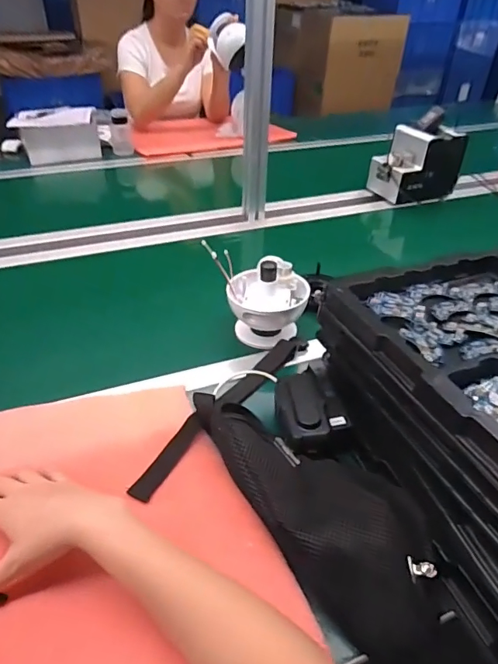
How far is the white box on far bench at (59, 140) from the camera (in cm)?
135.8
